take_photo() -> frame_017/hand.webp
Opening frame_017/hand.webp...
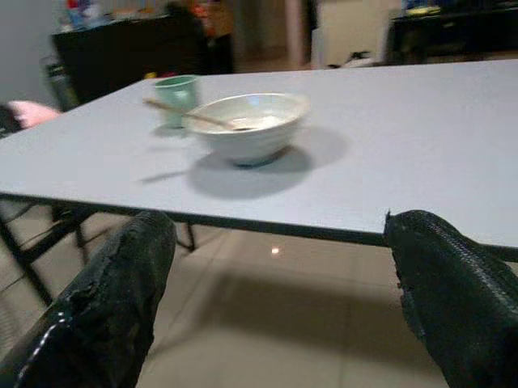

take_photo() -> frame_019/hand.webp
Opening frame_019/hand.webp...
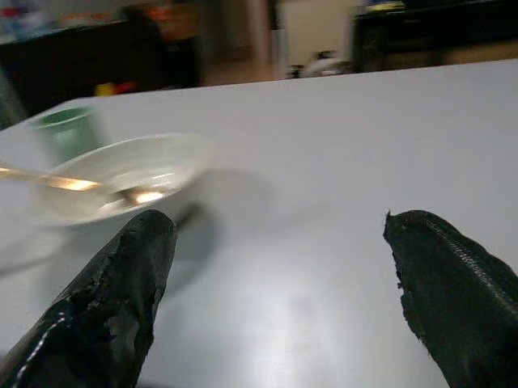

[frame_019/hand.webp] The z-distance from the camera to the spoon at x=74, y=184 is 298 mm.
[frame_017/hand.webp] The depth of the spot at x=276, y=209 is 324 mm.
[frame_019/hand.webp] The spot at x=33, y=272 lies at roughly 290 mm from the camera.
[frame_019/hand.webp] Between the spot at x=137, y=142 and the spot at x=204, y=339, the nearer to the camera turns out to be the spot at x=204, y=339.
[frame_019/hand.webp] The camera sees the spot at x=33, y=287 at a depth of 276 mm.
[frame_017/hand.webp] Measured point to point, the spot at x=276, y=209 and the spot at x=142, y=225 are 242 mm apart.
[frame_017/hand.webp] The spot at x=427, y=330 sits 80 mm from the camera.
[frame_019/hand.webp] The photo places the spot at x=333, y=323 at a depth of 204 mm.
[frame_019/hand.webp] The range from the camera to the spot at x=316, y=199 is 321 mm.
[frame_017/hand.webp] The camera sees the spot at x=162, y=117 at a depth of 619 mm.
